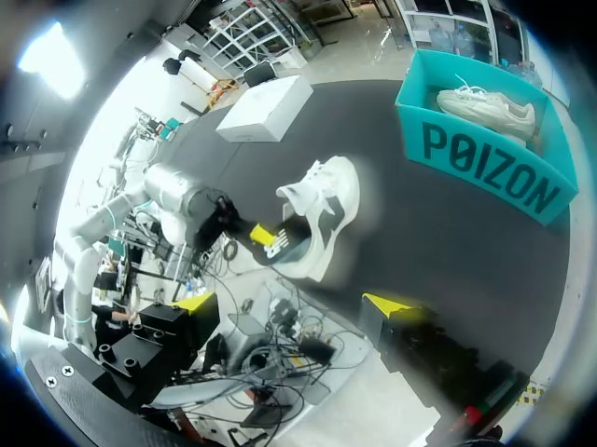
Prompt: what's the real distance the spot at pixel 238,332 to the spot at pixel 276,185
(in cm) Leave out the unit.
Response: 90.9

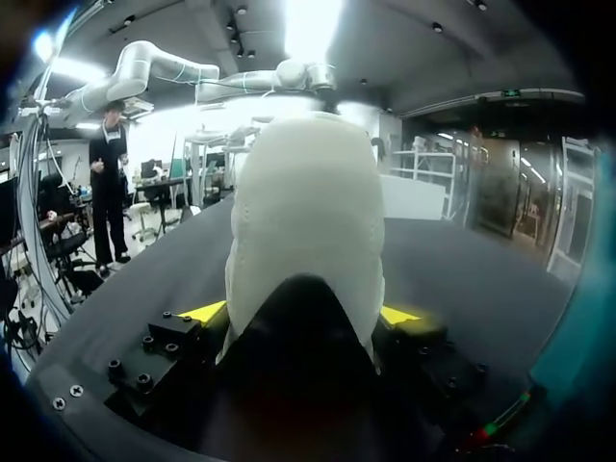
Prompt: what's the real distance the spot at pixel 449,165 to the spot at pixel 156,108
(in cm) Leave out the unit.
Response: 629.8

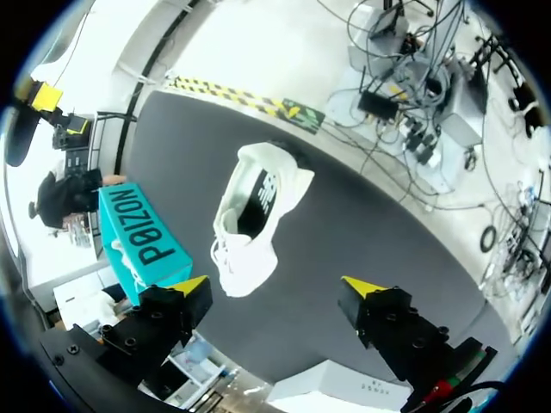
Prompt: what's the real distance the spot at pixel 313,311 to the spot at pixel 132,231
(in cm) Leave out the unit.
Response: 48.1

